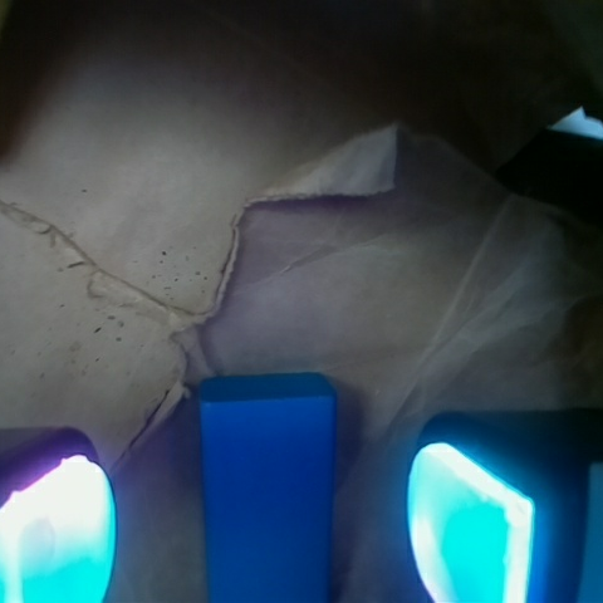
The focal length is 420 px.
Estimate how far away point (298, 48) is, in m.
0.095
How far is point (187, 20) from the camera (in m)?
0.094
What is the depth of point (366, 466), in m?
0.111
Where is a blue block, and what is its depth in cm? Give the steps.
Pixel: (268, 423)
Edges: (204, 488), (333, 488)
Span in pixels = 333 - 204 = 129 px
Physical span ≈ 3.0 cm
Distance = focal length · physical span / span in pixels = 420 · 3.0 / 129 = 9.8 cm
